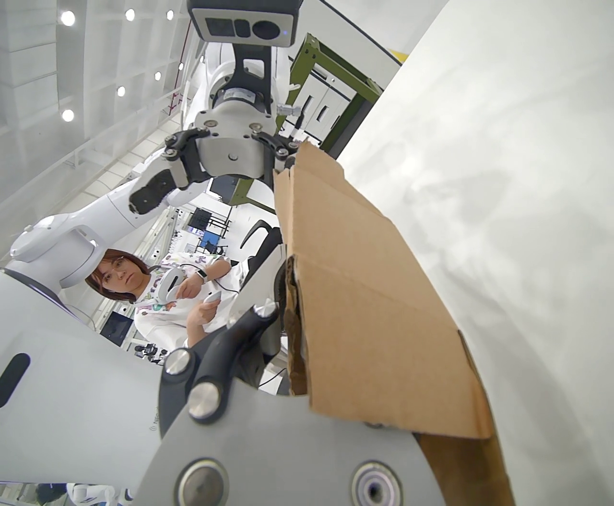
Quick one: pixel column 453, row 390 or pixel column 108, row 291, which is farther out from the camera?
pixel column 108, row 291
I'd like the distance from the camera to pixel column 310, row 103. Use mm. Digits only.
1360
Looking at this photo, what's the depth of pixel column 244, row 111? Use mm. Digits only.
202
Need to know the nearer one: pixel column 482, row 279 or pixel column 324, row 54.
pixel column 482, row 279
